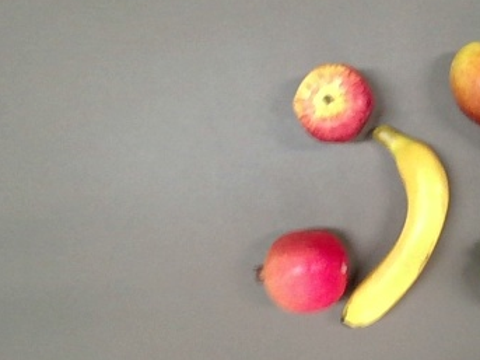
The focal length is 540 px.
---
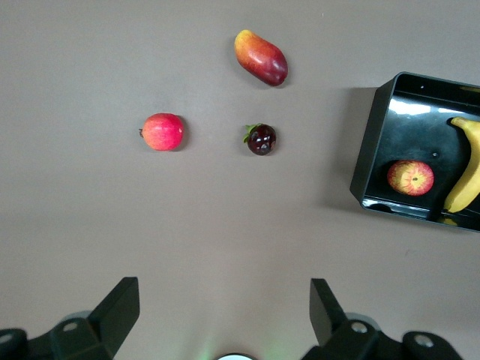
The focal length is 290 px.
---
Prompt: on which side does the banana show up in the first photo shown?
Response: Right.

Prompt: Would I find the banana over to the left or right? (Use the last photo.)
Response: Right.

